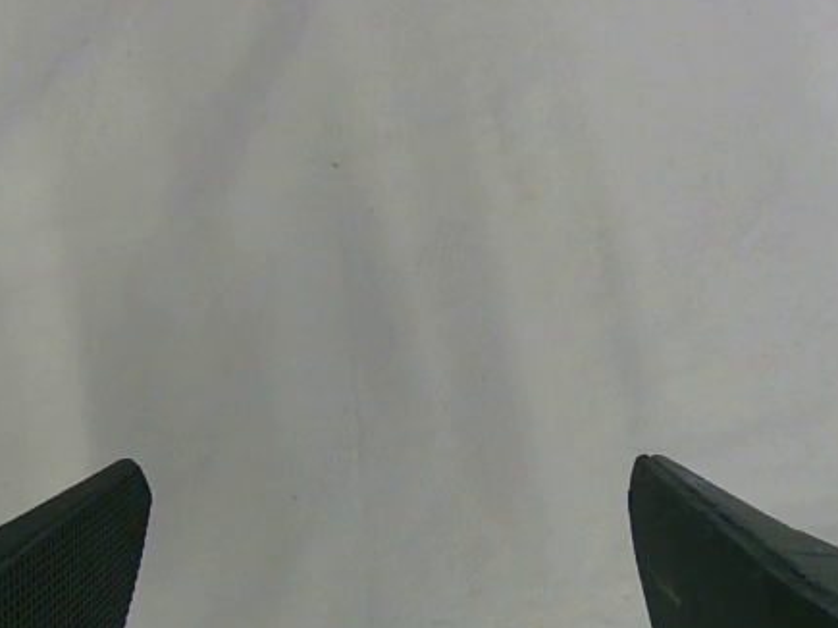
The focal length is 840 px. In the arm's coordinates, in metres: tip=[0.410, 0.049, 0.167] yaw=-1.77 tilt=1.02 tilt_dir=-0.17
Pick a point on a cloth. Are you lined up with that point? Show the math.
Cloth: pixel (393, 210)
Spot straight below the gripper: (405, 487)
Gap right in the image ≈ -0.004 m
Gap up in the image ≈ 0.098 m
Image right, in the arm's axes = (cos(yaw), sin(yaw)) = (cos(-1.77), sin(-1.77)) = (-0.198, -0.980)
Image up, in the arm's axes = (-sin(yaw), cos(yaw)) = (0.980, -0.198)
Move = gap right × image right + gap up × image up = -0.004 × (-0.198, -0.980) + 0.098 × (0.980, -0.198) = (0.097, -0.015) m
New position = tip + move = (0.410, 0.049) + (0.097, -0.015) = (0.507, 0.034) m
Length of the move = √(0.097² + (-0.015)²) = 0.098 m
Lined up (within 0.02 m)? 0.098 ≥ 0.02, so no
